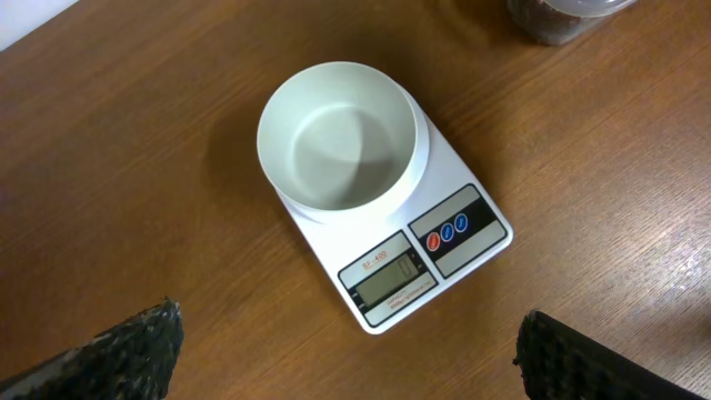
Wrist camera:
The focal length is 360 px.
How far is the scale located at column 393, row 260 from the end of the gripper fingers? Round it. 21 centimetres.
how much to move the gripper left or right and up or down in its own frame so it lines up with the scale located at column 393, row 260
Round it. 3 centimetres to the right; 11 centimetres down.
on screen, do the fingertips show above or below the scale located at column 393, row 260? Below.
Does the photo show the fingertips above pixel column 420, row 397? Yes.
